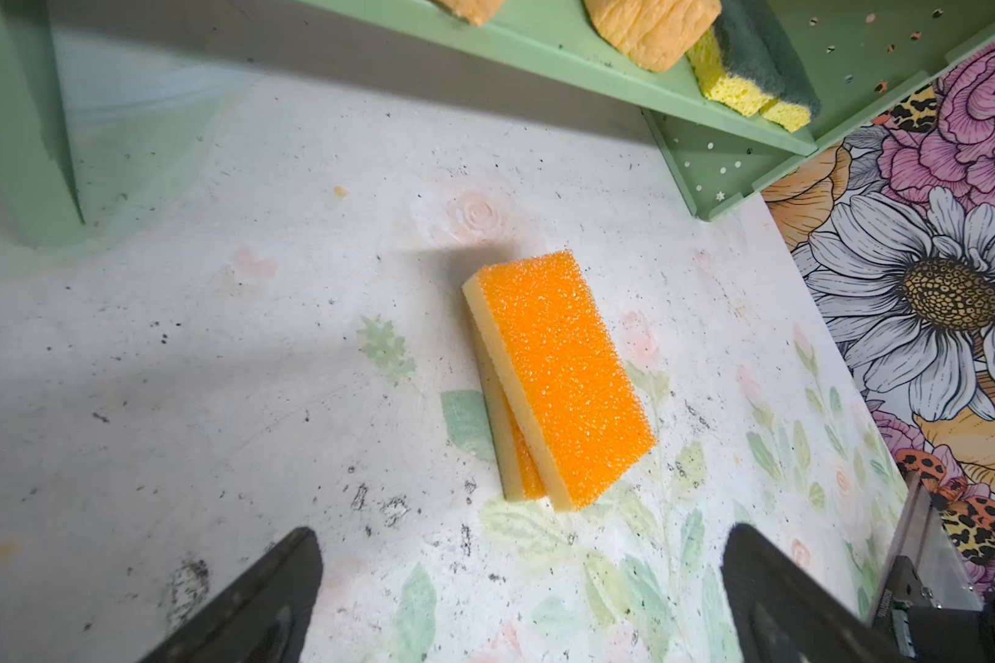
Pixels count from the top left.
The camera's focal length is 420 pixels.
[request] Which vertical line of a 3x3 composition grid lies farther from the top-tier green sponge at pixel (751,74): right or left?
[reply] Left.
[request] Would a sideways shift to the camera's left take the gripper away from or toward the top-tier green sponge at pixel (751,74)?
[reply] Away from.
